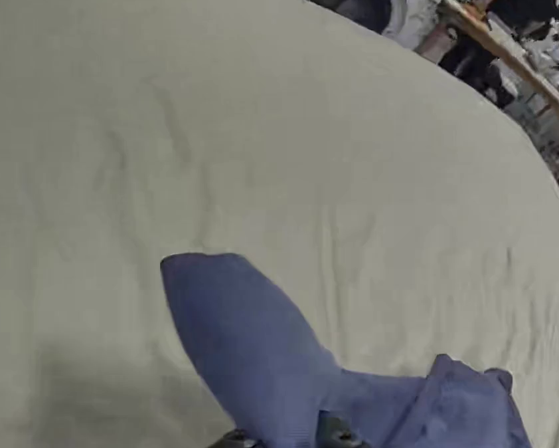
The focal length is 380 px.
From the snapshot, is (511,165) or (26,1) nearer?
(26,1)

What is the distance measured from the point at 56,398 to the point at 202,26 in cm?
53.7

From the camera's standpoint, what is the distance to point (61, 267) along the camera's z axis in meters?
0.240

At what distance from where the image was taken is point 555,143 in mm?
4123

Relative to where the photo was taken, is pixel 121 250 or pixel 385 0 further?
pixel 385 0

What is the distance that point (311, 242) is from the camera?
377 mm

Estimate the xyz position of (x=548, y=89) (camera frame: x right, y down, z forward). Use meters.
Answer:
(1.466, -0.766, 1.656)

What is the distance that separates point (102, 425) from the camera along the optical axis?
0.198 m

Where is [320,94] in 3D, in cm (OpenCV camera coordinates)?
(6.4, -20.4, 57.0)

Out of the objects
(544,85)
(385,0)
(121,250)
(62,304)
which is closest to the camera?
(62,304)

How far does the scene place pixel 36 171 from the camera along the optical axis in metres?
0.268

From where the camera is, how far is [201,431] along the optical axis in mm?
226

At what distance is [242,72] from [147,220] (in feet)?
0.964

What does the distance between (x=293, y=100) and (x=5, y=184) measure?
1.260 ft

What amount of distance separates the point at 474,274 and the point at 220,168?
380 millimetres

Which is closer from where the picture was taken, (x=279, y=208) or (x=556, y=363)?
(x=279, y=208)

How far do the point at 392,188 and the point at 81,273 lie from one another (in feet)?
1.332

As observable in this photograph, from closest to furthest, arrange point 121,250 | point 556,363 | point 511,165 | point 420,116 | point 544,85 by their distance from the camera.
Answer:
point 121,250 → point 556,363 → point 420,116 → point 511,165 → point 544,85

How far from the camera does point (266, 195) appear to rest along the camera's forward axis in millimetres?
385

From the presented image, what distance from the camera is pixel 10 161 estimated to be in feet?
0.850

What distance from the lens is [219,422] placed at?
0.770ft

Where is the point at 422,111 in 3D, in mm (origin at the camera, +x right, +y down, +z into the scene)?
(303, -244, 750)

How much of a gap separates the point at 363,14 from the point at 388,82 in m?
0.895
